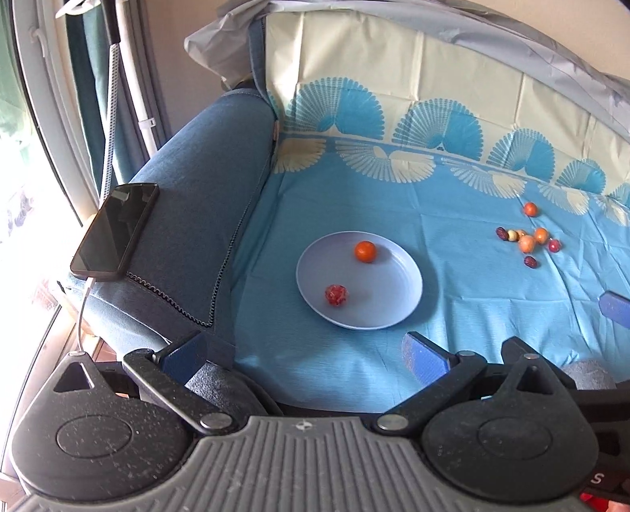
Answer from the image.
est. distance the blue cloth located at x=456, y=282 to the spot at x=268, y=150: 504mm
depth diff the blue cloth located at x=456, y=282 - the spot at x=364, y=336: 69mm
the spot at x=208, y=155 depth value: 459mm
